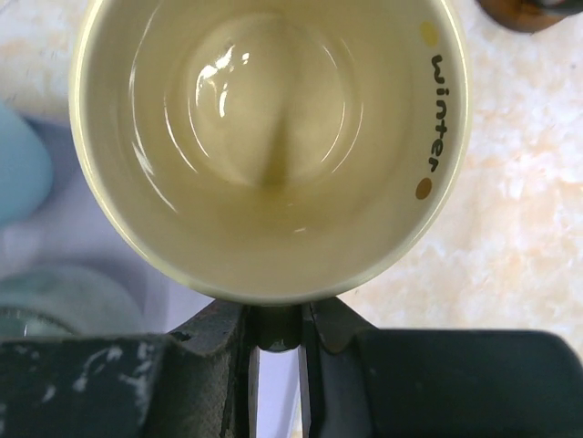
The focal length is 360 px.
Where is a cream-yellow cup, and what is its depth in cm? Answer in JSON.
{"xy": [271, 145], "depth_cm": 13.7}
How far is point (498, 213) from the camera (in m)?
0.30
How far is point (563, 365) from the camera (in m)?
0.03
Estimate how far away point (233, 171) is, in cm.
13.6
